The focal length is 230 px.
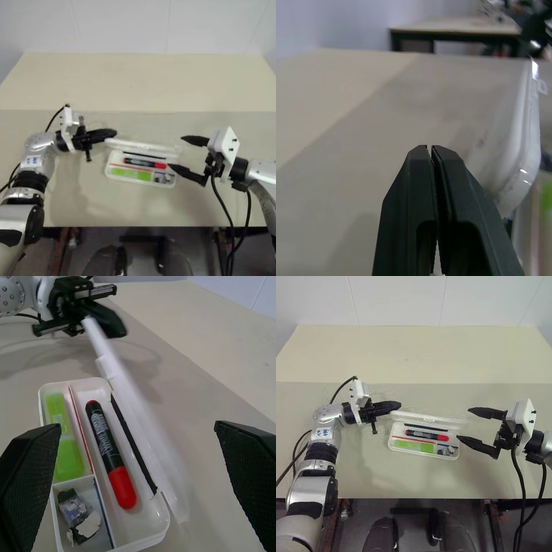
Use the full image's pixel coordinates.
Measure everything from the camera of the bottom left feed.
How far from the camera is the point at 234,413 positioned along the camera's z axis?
31.7 cm

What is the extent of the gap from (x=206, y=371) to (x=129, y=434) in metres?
0.208

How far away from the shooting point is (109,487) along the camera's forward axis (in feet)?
0.701

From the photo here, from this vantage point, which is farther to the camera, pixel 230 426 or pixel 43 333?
pixel 43 333

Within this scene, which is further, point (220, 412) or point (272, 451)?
point (220, 412)

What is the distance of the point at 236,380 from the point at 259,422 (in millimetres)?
97

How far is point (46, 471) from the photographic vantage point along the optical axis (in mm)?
81

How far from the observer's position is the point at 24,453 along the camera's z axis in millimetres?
66

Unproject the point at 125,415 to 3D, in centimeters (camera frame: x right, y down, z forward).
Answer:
(-1.5, 0.2, 26.2)

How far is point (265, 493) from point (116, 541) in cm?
14.5

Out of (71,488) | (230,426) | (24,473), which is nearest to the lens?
(24,473)

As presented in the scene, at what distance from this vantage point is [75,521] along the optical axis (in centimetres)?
17.3

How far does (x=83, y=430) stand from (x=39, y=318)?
0.595 ft

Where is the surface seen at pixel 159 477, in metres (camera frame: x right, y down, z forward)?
(0.020, 0.061, 0.219)

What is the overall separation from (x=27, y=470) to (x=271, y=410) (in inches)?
13.77

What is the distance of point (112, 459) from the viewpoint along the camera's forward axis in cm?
22.0

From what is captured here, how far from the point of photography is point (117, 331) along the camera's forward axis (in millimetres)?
265

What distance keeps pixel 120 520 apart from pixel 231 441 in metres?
0.138

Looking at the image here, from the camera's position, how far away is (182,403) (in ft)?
1.030

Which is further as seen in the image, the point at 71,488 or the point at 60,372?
the point at 60,372

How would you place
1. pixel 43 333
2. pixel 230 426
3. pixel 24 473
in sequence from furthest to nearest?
pixel 43 333
pixel 230 426
pixel 24 473

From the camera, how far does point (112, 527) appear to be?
0.188 meters

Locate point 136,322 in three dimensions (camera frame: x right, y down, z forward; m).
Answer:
(-0.003, -0.201, 0.501)
